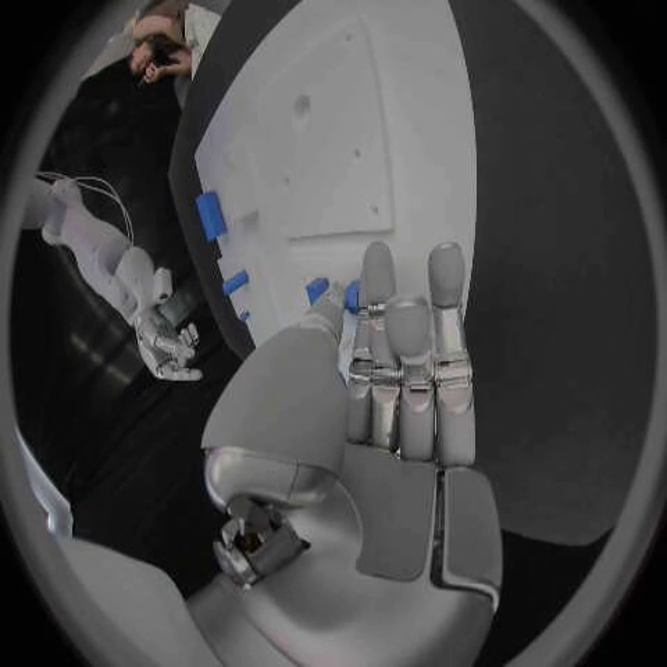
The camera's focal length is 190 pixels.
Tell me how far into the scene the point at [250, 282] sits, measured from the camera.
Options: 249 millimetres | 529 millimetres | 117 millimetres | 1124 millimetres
249 millimetres
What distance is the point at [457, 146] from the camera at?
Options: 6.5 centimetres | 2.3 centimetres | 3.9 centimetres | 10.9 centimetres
6.5 centimetres
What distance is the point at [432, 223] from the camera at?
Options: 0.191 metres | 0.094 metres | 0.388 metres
0.094 metres
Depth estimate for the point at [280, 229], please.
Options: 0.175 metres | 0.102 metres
0.175 metres
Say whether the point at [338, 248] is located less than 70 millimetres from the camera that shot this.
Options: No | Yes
No
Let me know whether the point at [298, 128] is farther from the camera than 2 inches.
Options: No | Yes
Yes
